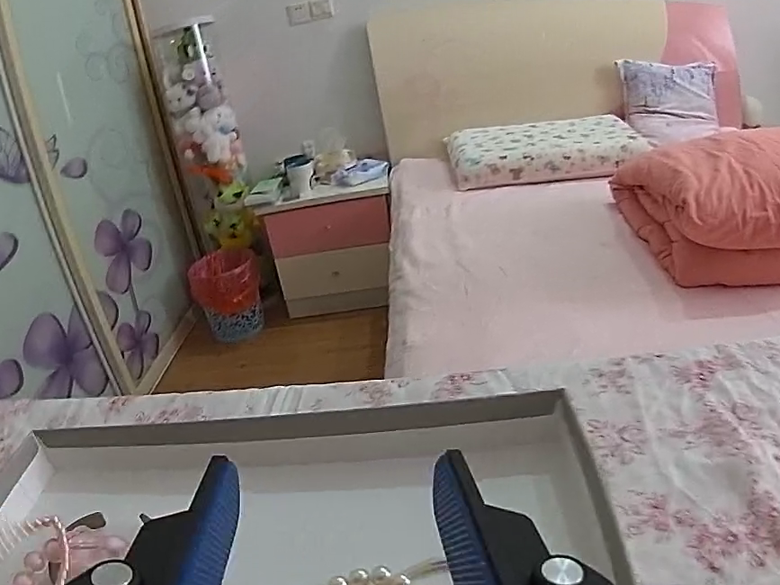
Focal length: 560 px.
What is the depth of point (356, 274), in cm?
200.1
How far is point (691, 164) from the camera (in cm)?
95.0
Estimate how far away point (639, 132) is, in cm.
168.1
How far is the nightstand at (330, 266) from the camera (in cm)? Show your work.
True size ~ 47.8 cm
Edges: (320, 184), (337, 312)
Apparent size = sqrt((337 - 320)**2 + (312 - 184)**2) = 129 px
Depth = focal length * true size / apparent size = 560 * 47.8 / 129 = 207.5 cm
